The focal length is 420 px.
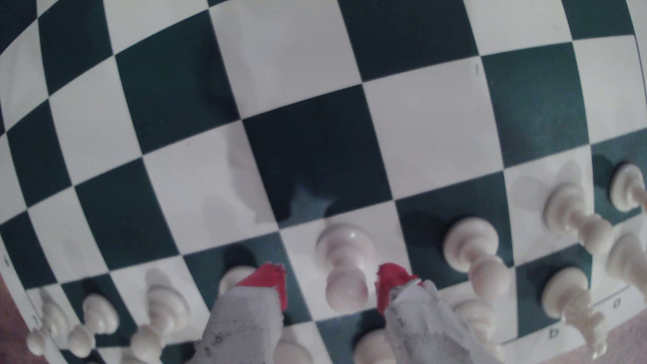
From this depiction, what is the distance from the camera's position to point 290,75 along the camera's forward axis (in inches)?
4.55

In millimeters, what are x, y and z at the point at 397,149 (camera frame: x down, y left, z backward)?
(-12, -17, -122)

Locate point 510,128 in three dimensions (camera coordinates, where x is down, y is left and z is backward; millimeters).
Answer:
(-19, -54, -120)

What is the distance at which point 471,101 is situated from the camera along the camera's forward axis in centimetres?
11.8

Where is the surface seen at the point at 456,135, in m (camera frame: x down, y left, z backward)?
(-0.017, -0.035, -0.121)

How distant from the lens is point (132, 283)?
0.139 meters

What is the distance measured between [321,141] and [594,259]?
11.7cm

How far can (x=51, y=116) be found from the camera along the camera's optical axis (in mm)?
117

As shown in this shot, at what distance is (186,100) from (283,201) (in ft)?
0.145

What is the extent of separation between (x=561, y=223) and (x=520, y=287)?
3.1 cm

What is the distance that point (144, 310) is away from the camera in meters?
0.143

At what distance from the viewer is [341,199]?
127 mm

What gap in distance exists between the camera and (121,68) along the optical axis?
0.372ft

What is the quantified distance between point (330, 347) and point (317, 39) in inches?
4.27

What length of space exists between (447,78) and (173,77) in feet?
0.272

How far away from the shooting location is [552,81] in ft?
0.375

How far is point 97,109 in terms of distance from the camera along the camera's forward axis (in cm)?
11.7

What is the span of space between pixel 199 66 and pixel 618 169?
151 mm
